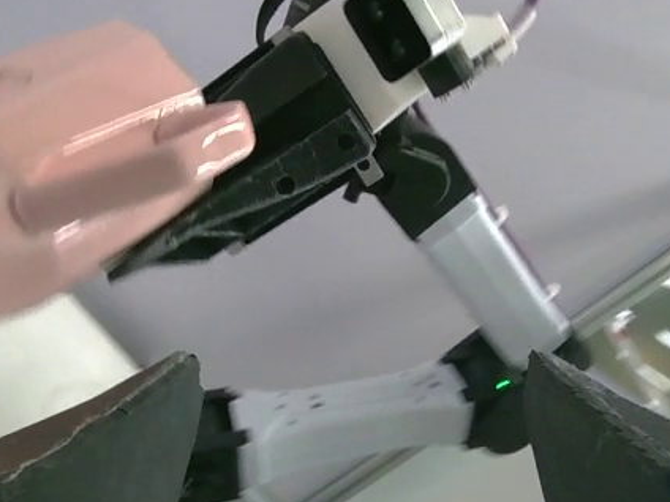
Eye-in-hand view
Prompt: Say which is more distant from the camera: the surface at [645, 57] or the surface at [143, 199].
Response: the surface at [645, 57]

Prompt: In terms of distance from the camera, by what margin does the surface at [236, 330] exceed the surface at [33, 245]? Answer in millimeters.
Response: 601 mm

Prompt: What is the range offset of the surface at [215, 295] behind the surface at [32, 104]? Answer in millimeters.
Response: 583 mm

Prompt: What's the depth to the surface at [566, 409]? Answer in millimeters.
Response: 116 mm

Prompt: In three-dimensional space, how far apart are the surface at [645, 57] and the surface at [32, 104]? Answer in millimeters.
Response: 722 mm

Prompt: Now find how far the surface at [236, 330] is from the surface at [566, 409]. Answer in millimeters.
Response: 700 mm

